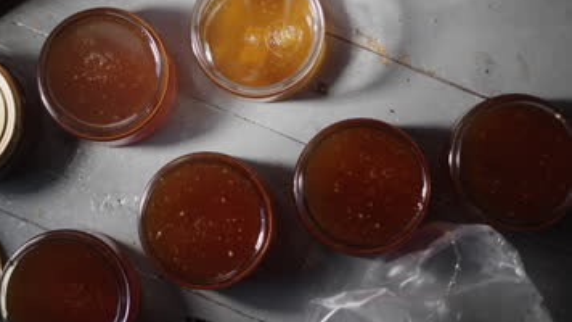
distance camera the jar rim @ 262,234
[1] 63 centimeters
[2] 121 centimeters
1
How wide does the hand have to open to take the jar rim @ 262,234?
[1] 8 centimeters
[2] 18 centimeters
1
How about the small glass jar @ 106,76, does it exceed 20 centimeters across?
[1] Yes
[2] No
2
